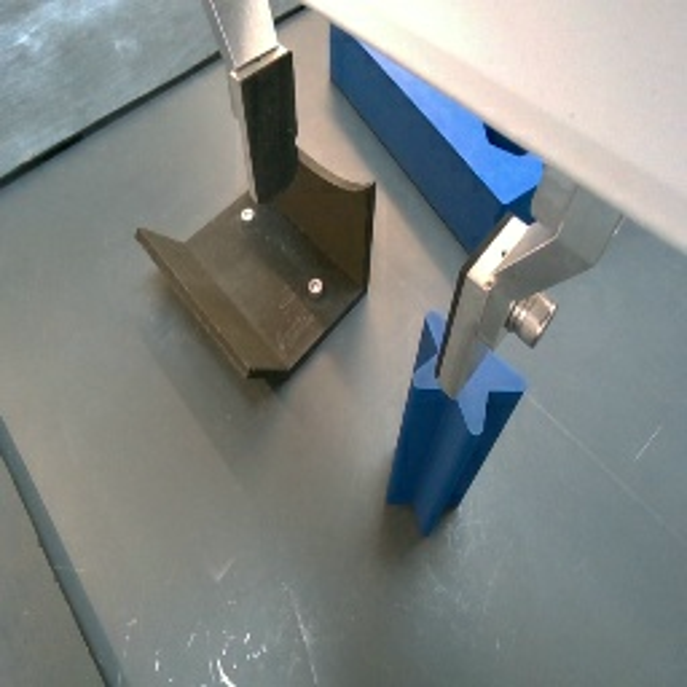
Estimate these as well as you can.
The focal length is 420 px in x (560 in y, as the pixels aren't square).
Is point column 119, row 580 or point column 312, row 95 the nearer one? Point column 119, row 580
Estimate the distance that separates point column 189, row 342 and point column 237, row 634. 143 millimetres
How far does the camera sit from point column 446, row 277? 311 millimetres
